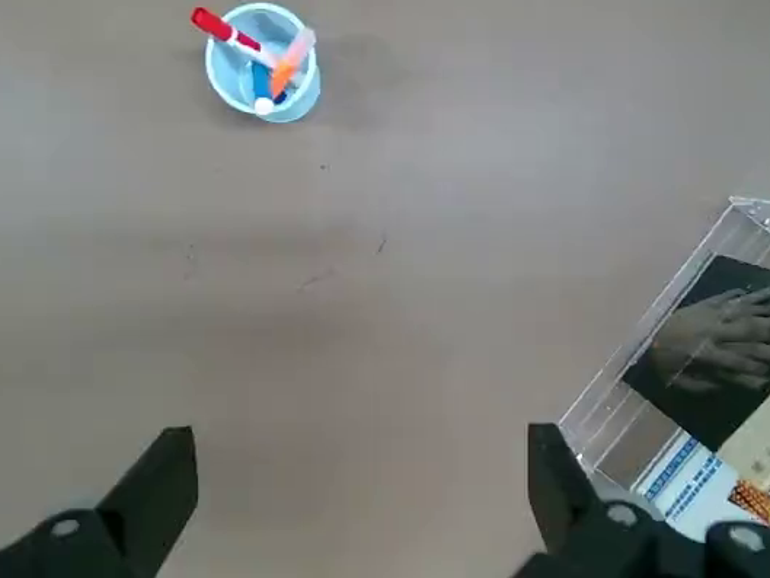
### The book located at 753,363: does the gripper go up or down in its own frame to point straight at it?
Down

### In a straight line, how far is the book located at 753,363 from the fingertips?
Approx. 17 in

